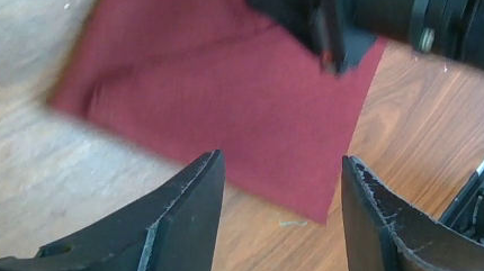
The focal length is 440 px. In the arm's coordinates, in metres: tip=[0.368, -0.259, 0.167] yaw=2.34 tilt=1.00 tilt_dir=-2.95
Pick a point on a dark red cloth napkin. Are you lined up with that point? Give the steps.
Dark red cloth napkin: at (187, 74)
Going straight down, the gripper lands at: (122, 118)
Offset right in the picture: about 0.043 m
Offset up in the picture: about 0.025 m
Picture right, in the arm's axes = (cos(yaw), sin(yaw)) = (cos(2.34), sin(2.34)) = (-0.696, 0.718)
Picture up, in the arm's axes = (-sin(yaw), cos(yaw)) = (-0.718, -0.696)
Move = offset right * picture right + offset up * picture up = 0.043 * (-0.696, 0.718) + 0.025 * (-0.718, -0.696) = (-0.048, 0.013) m
Target = tip + move = (0.368, -0.259) + (-0.048, 0.013) = (0.320, -0.246) m
Distance to move = sqrt((-0.048)^2 + 0.013^2) = 0.050 m
Lined up (within 0.02 m)? 0.050 >= 0.02, so no
